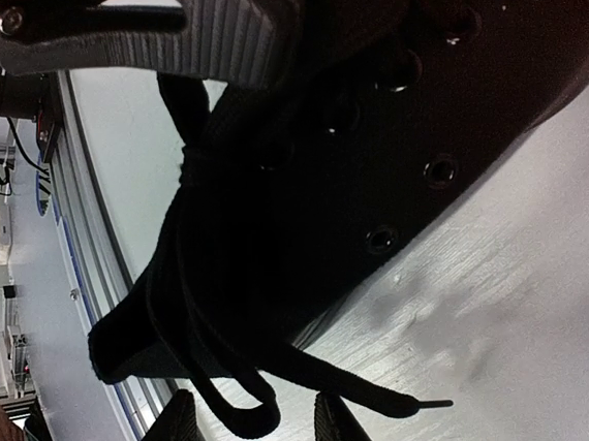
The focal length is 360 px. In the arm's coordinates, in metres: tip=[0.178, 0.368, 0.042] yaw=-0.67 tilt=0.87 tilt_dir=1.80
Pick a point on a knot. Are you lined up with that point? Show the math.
Knot: at (207, 165)
Going straight down, the gripper lands at: (263, 400)
Gap right in the image: about 0.007 m (as if seen from straight overhead; perspective puts the point's pixel left of the landing spot)
Gap up in the image: about 0.062 m
Image right, in the arm's axes = (cos(yaw), sin(yaw)) = (cos(-0.67), sin(-0.67)) = (0.784, -0.621)
Image up, in the arm's axes = (-sin(yaw), cos(yaw)) = (0.621, 0.784)
Move = gap right * image right + gap up * image up = 0.007 * (0.784, -0.621) + 0.062 * (0.621, 0.784) = (0.044, 0.044) m
Target = tip + move = (0.178, 0.368) + (0.044, 0.044) = (0.222, 0.412) m
Distance to move = sqrt(0.044^2 + 0.044^2) = 0.062 m
Lined up (within 0.02 m)? 0.062 >= 0.02, so no
